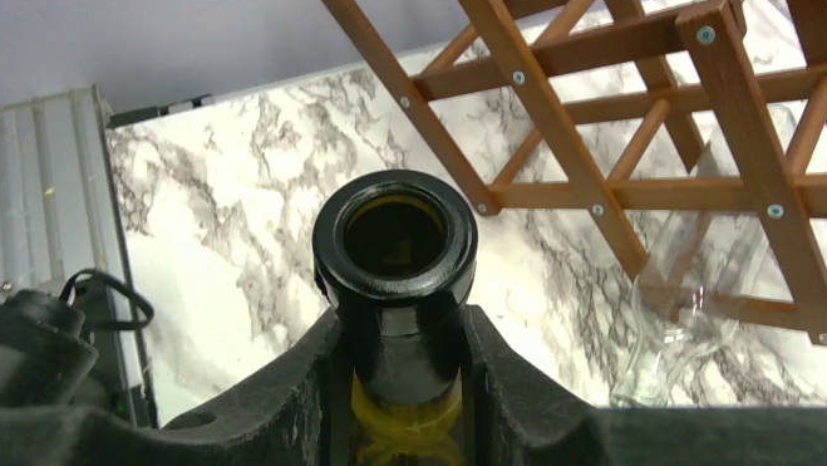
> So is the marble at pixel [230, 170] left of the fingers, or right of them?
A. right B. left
B
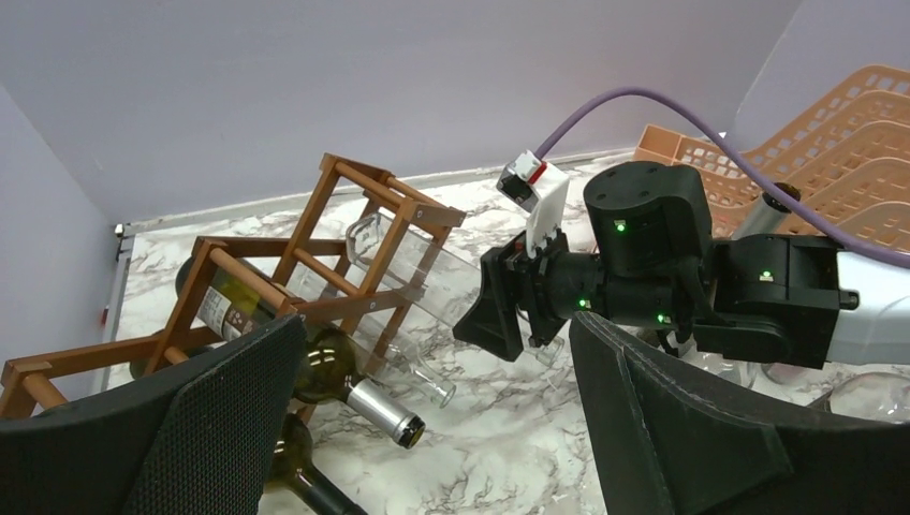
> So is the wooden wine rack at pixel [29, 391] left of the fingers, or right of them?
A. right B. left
B
